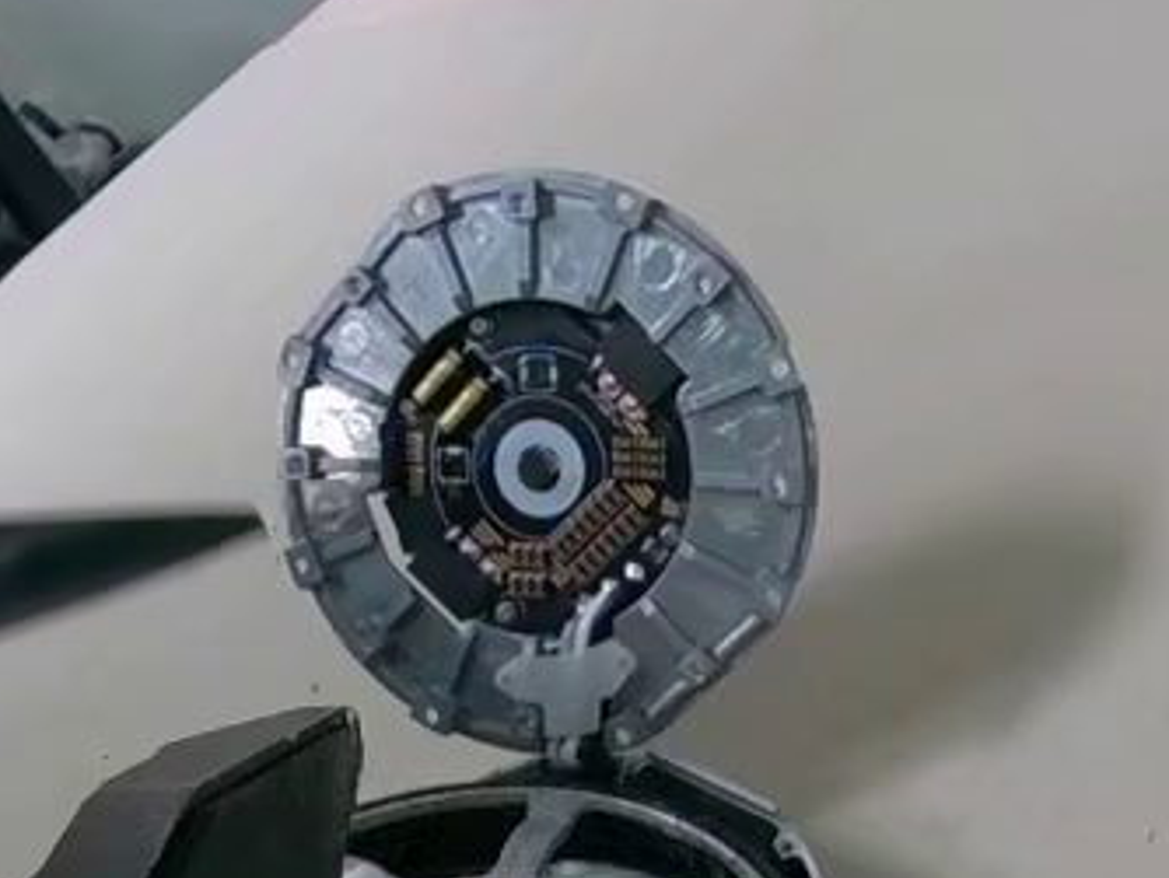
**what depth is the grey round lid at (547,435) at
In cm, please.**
21.9

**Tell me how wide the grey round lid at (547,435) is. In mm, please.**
85

